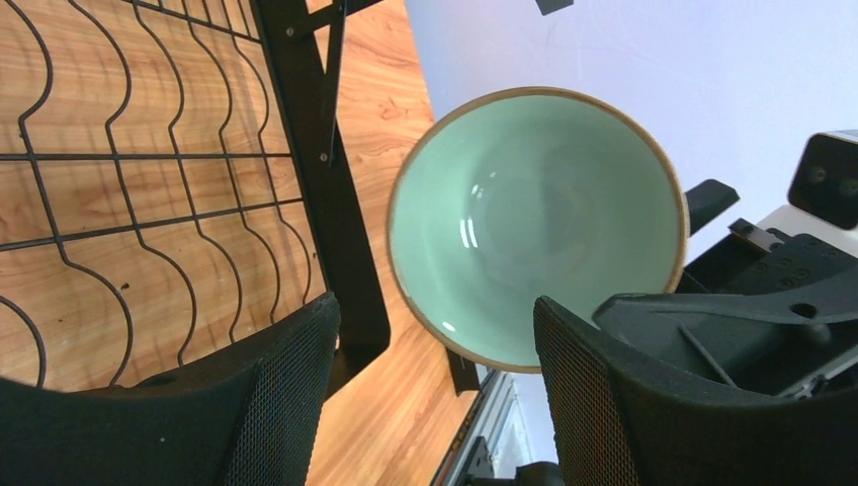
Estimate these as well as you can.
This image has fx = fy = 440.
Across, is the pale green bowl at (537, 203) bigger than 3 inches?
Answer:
yes
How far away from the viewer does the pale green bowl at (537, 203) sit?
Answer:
19.7 centimeters
